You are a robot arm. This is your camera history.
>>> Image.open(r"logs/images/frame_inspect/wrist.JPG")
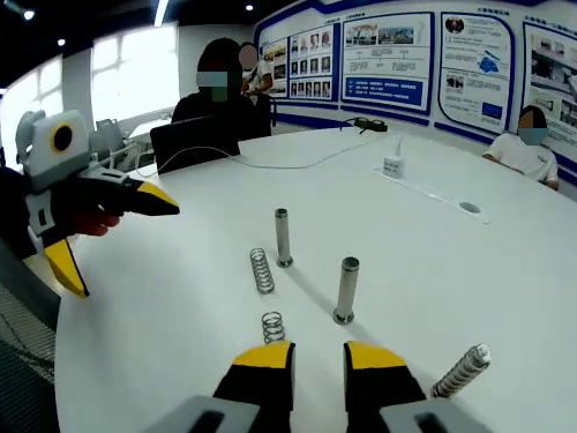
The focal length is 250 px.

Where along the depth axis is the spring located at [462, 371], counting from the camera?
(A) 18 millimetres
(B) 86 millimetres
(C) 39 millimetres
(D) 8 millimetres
(B) 86 millimetres
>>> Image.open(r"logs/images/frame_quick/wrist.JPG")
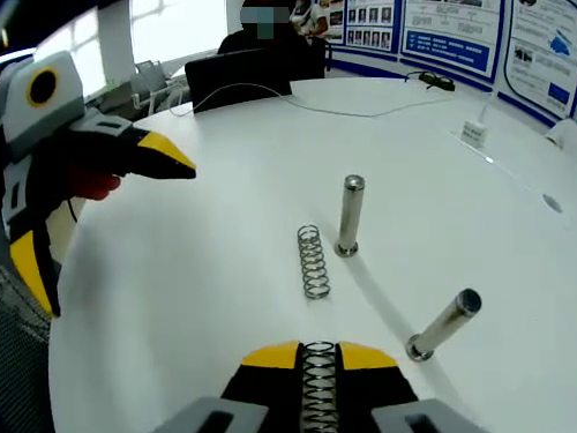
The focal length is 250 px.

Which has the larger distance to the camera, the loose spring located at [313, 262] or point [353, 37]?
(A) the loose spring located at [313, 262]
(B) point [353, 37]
(B) point [353, 37]
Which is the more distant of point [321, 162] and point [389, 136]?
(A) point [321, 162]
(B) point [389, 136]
(B) point [389, 136]
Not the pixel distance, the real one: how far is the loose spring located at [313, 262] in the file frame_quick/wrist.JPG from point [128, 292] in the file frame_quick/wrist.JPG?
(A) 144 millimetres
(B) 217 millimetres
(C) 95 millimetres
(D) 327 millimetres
(A) 144 millimetres
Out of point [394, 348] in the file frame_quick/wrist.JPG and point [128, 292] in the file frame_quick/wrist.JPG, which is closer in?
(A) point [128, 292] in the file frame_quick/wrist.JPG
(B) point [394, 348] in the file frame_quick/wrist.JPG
(B) point [394, 348] in the file frame_quick/wrist.JPG
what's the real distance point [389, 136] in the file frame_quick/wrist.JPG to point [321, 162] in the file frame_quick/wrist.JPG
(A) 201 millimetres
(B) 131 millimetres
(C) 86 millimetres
(B) 131 millimetres
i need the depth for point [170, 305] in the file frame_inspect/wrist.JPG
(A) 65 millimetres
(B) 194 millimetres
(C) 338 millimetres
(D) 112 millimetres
(B) 194 millimetres
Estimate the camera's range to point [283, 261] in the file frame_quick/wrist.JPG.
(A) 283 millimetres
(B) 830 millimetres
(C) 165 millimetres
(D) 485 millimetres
(C) 165 millimetres
